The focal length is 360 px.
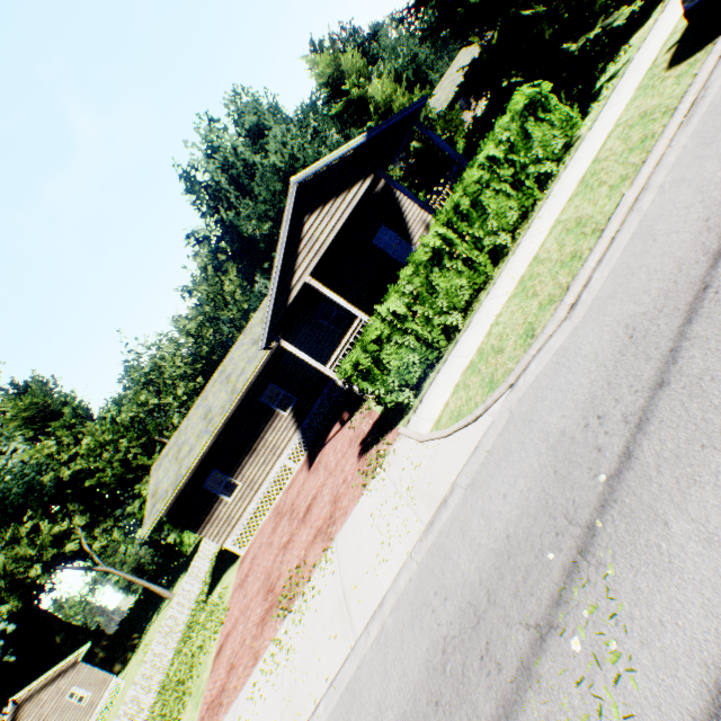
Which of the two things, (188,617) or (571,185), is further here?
(188,617)

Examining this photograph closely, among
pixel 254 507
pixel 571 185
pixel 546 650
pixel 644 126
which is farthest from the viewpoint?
pixel 254 507

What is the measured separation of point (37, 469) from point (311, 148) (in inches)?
1881

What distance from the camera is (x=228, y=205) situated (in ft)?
176

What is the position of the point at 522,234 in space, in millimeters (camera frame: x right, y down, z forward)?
(4218, -3277, 9406)

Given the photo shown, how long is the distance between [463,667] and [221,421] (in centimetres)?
1479

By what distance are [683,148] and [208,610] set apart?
23.4m

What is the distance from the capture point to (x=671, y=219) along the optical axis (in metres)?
5.03

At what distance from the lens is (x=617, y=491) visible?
3484 mm

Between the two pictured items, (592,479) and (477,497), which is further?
(477,497)

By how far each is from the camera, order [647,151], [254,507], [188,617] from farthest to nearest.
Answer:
1. [188,617]
2. [254,507]
3. [647,151]

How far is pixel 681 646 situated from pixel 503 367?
4388 mm

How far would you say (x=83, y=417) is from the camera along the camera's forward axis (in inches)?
1524

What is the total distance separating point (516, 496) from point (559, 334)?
2.72 metres

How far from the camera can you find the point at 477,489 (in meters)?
5.30

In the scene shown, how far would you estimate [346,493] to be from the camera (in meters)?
10.1

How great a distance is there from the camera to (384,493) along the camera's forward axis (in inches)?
309

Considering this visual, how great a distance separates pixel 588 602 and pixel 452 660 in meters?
1.79

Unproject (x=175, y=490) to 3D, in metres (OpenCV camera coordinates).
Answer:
(-8.35, 5.87, 16.25)

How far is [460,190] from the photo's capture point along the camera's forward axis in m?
9.41

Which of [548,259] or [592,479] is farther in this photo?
[548,259]

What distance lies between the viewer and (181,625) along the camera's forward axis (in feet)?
67.8

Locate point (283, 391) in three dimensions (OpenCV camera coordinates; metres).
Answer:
(-3.91, 1.57, 18.25)
